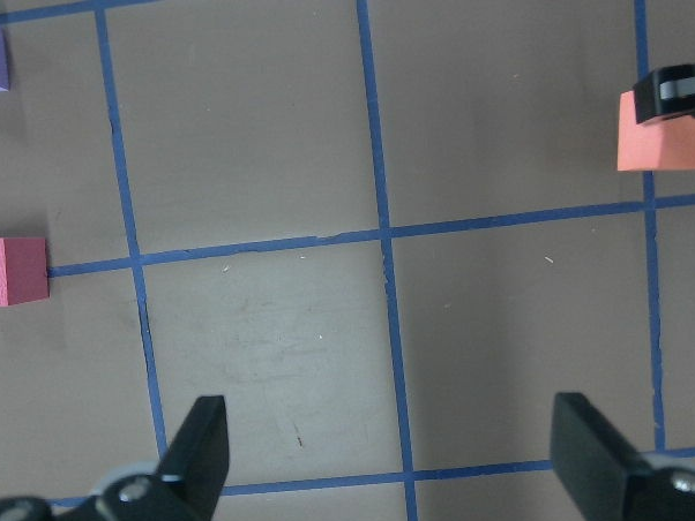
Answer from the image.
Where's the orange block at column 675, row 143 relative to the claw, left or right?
Right for the orange block at column 675, row 143.

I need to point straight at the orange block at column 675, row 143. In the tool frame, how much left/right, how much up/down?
You'd move 8.2 inches to the right and 3.3 inches up.

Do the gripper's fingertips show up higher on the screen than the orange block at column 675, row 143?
No.

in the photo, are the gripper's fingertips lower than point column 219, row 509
No.

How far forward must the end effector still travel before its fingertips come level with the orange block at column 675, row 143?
9.4 inches or so.

